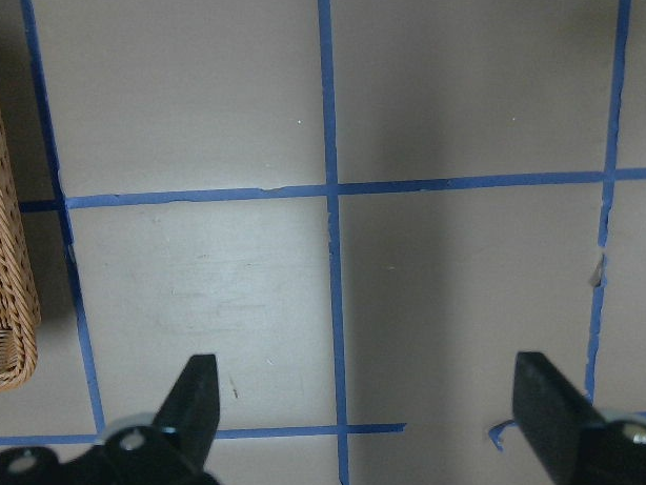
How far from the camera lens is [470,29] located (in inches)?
15.64

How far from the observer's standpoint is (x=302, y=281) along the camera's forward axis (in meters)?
0.452

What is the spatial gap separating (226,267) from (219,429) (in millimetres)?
169

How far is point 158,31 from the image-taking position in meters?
0.403

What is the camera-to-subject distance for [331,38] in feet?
1.317

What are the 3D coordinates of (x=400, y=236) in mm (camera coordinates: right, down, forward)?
(69, -6, 440)

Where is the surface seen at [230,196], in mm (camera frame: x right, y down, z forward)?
(-81, -41, 434)

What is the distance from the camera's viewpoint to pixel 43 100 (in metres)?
0.418

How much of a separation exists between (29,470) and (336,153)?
0.360m

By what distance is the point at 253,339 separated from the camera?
46.7 cm

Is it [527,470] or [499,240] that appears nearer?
[499,240]

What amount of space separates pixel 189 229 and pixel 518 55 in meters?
0.316

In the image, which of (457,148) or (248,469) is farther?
(248,469)

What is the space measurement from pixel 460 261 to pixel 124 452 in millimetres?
386

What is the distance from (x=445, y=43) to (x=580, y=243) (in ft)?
0.695

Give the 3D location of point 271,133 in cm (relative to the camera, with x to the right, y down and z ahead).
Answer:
(-4.3, -9.3, 42.1)

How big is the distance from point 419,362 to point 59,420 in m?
0.361

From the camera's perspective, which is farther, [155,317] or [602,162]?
[155,317]

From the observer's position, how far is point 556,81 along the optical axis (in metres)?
0.405

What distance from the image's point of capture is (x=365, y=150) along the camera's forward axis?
422 mm

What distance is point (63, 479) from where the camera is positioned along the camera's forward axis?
0.314 feet
